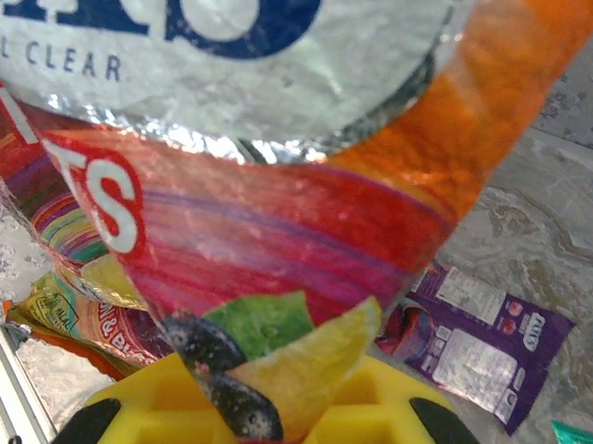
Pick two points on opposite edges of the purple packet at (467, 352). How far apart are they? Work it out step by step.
True span ≈ 12.4 cm
Edge pixels: (443, 389), (507, 293)
Apparent span = √((507 − 443)² + (389 − 293)²) = 115 px
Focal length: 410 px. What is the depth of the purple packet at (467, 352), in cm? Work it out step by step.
Distance = focal length × true span / apparent span = 410 × 12.4 / 115 = 44.2 cm
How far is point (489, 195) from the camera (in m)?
0.527
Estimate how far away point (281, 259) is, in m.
0.048
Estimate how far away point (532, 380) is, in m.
0.396
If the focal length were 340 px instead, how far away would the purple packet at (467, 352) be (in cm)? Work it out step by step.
Distance = focal length × true span / apparent span = 340 × 12.4 / 115 = 36.7 cm
